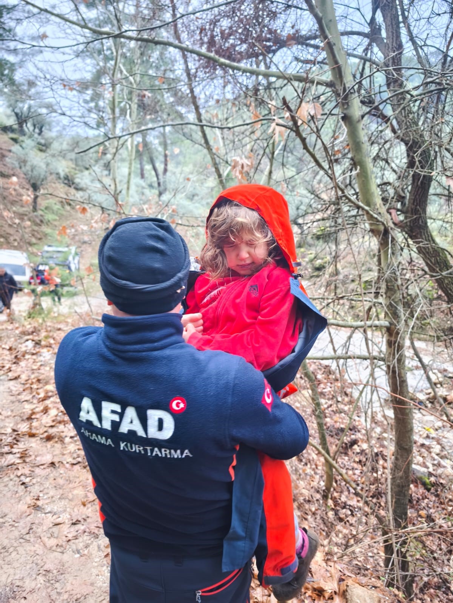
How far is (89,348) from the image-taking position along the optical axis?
1034 mm

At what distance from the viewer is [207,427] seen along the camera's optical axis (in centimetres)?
94

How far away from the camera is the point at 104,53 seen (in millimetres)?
8312

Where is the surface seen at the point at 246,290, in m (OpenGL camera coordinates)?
(0.09, 0.05, -1.50)

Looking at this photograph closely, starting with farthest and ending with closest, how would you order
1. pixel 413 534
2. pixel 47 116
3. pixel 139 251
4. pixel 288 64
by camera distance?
pixel 47 116, pixel 288 64, pixel 413 534, pixel 139 251

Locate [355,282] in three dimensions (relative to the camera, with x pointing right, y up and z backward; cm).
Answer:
(143, 21, -377)

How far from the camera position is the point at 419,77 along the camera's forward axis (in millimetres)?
3193

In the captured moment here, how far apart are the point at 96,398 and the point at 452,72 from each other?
3.23 metres

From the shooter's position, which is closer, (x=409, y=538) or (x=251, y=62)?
(x=409, y=538)

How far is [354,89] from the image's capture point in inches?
118

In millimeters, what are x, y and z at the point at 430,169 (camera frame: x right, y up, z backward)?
(2139, 1390, -3551)

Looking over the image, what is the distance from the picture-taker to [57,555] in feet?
9.59

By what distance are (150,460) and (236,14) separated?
13.6ft

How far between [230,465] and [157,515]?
0.30 metres

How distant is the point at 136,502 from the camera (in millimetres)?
1095

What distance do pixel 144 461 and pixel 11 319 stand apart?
34.3 ft

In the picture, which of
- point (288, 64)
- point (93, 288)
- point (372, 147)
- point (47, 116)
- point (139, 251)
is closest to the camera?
point (139, 251)

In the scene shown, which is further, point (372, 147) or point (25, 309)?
point (25, 309)

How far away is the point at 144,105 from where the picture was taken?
9.69 m

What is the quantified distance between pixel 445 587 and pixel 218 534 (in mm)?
3867

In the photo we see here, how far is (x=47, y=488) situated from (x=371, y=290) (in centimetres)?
410

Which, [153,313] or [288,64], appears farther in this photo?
[288,64]

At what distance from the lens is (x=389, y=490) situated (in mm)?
2627
